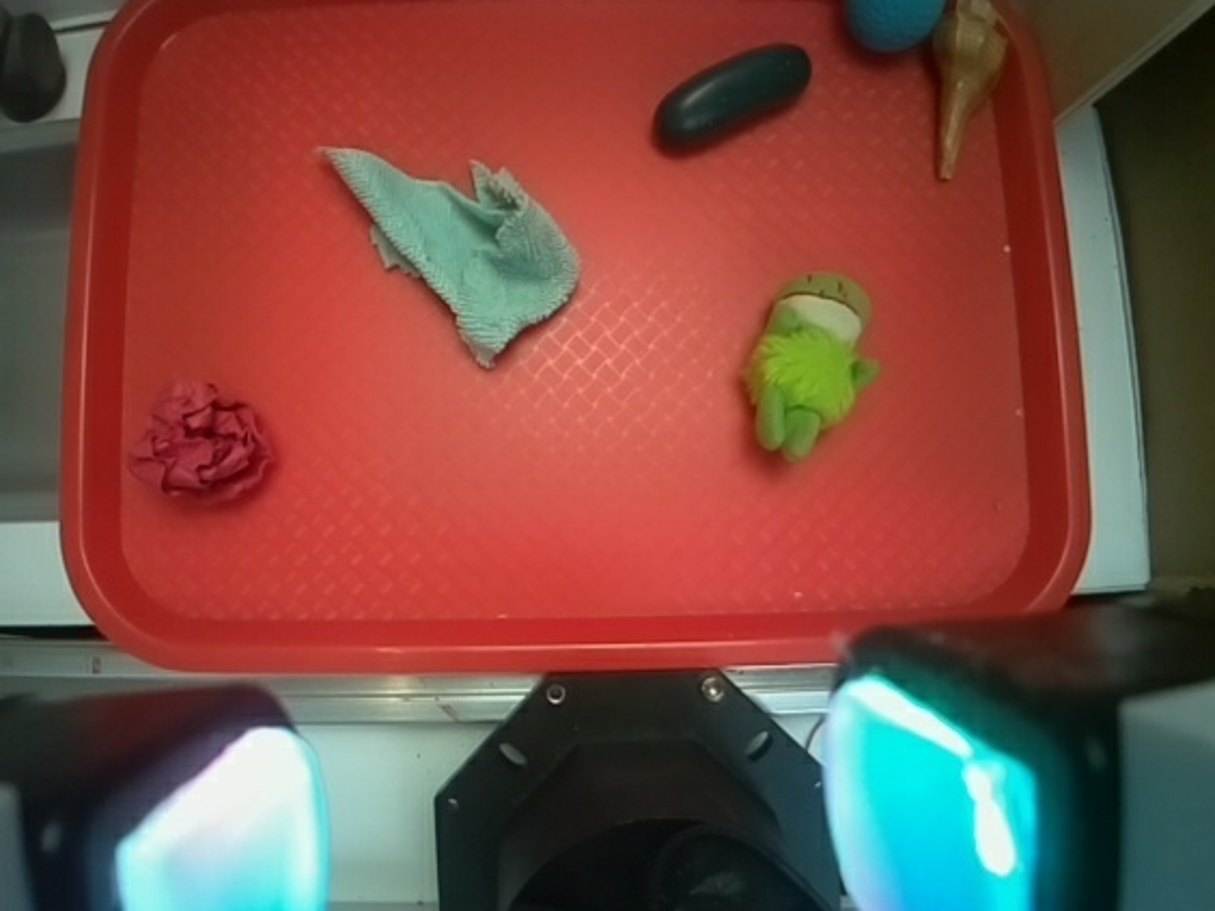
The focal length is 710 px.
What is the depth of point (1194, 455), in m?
0.271
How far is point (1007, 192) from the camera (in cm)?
29.1
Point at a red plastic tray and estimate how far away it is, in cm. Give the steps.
Position in the image: (571, 591)
Edge pixels: (70, 313), (1071, 313)
Size in the image = 1071 - 70 = 1001 px
Actual size ≈ 39.7 cm
Distance = focal length × actual size / size in the image = 710 × 39.7 / 1001 = 28.2 cm
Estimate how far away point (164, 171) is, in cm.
28.4
